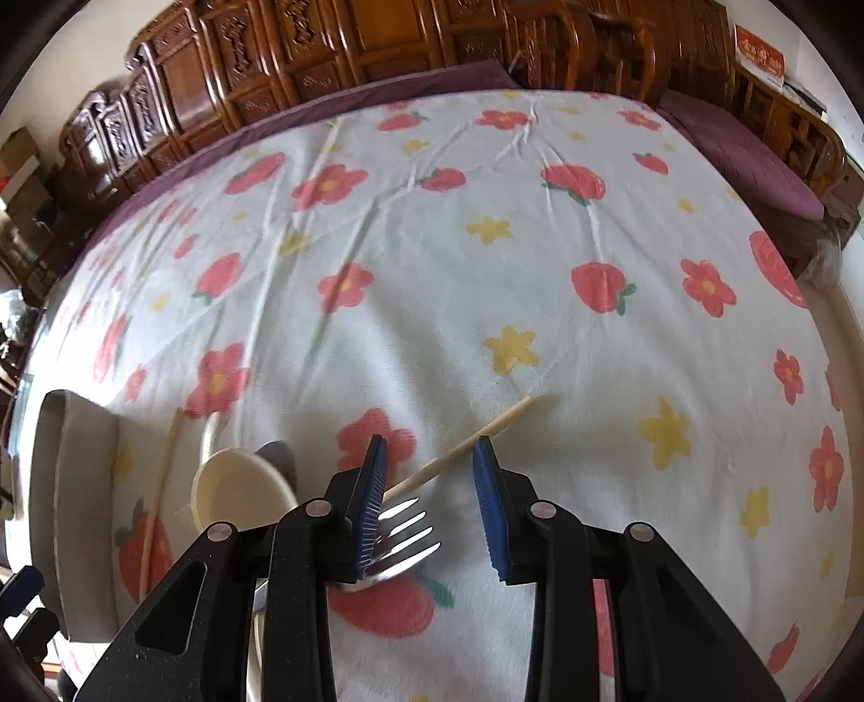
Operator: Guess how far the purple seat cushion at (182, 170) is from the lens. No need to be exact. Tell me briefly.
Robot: The distance between the lens and the purple seat cushion at (182, 170) is 73 cm.
